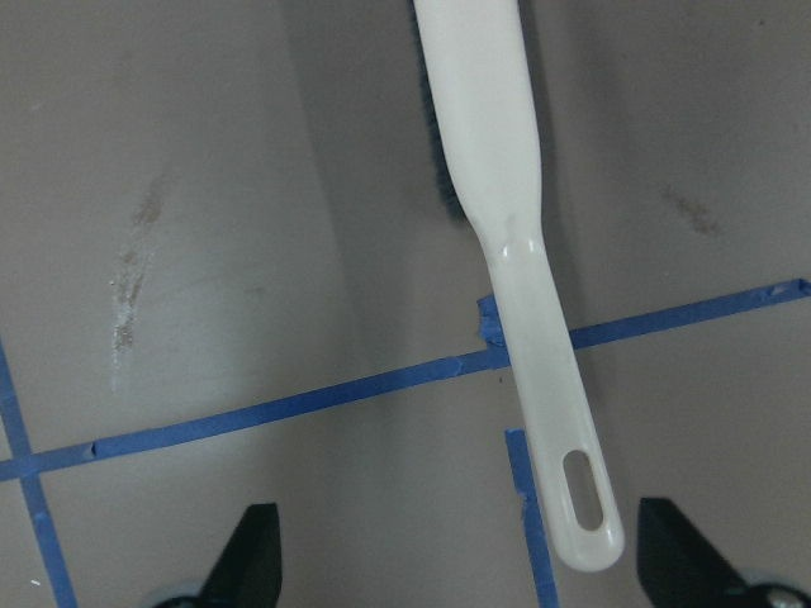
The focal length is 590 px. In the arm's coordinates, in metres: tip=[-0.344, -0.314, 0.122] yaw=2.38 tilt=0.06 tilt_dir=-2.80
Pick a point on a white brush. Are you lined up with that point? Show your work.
White brush: pixel (518, 253)
Going straight down, the gripper lands at: (429, 406)
Error right in the picture ≈ 0.031 m
Error up in the picture ≈ 0.073 m
Picture right, in the arm's axes = (cos(yaw), sin(yaw)) = (cos(2.38), sin(2.38)) = (-0.724, 0.690)
Picture up, in the arm's axes = (-sin(yaw), cos(yaw)) = (-0.690, -0.724)
Move = error right × picture right + error up × picture up = 0.031 × (-0.724, 0.690) + 0.073 × (-0.690, -0.724) = (-0.073, -0.031) m
Goal = tip + move = (-0.344, -0.314) + (-0.073, -0.031) = (-0.417, -0.345) m
Length of the move = √((-0.073)² + (-0.031)²) = 0.079 m
Lined up (within 0.02 m)? 0.079 ≥ 0.02, so no
